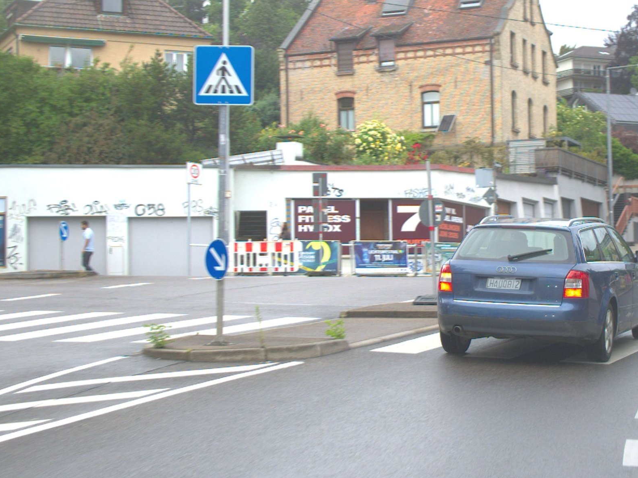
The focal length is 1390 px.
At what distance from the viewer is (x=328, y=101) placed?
72.3m

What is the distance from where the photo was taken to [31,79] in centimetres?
4861

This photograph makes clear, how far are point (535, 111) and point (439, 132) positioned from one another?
5699mm

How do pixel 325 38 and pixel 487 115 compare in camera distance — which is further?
pixel 325 38

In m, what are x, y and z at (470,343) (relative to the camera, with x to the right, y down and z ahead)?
(1.48, 1.01, 13.50)

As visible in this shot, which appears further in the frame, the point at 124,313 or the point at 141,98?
the point at 141,98

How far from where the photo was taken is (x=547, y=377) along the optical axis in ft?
42.4

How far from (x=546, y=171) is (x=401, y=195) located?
672 inches

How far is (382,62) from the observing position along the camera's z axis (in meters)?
71.1

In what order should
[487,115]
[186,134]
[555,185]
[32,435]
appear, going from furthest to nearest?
[487,115], [555,185], [186,134], [32,435]

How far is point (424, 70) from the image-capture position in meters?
70.0

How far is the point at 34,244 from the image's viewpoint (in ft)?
138

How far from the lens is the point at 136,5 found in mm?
62868

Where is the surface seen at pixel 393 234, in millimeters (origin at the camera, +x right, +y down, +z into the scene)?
(2415, -132, 44940)

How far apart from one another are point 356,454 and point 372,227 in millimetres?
35386

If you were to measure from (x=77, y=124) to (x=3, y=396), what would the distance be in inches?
1459

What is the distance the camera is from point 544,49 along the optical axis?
242 feet

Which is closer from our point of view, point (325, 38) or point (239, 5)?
point (239, 5)

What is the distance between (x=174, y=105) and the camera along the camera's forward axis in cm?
4871

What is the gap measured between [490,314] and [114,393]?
376cm

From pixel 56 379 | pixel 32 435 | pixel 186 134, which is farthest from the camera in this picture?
pixel 186 134

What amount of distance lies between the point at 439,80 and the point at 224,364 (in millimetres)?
57199

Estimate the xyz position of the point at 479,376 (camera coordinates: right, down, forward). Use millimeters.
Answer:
(1498, 1273, 12891)
